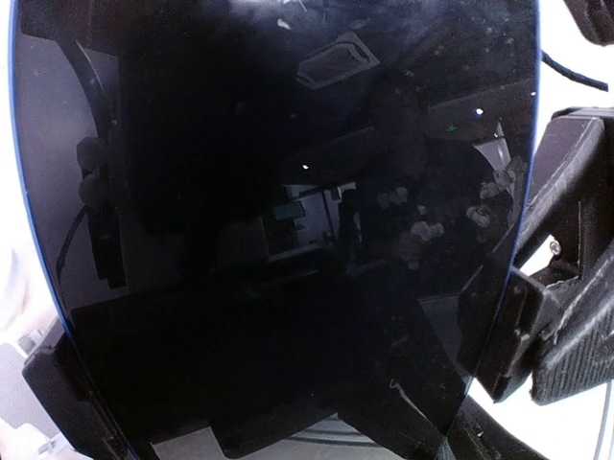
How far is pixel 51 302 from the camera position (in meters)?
0.281

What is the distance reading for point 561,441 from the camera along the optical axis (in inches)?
7.58

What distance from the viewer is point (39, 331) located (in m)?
0.255
